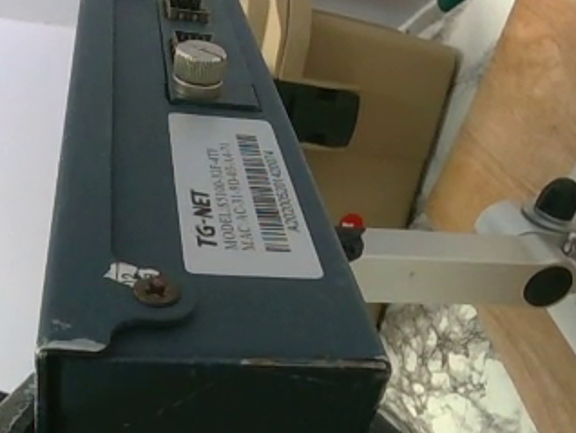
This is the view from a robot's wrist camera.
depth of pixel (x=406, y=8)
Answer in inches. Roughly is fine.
31 inches.
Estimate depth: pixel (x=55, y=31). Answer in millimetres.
958 millimetres.
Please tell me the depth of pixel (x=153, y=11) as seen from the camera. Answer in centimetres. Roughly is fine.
18 centimetres.
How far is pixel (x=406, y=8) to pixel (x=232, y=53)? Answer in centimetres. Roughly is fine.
67 centimetres.
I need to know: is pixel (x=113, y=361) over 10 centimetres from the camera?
No.
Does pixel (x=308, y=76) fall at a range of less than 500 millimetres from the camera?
No.
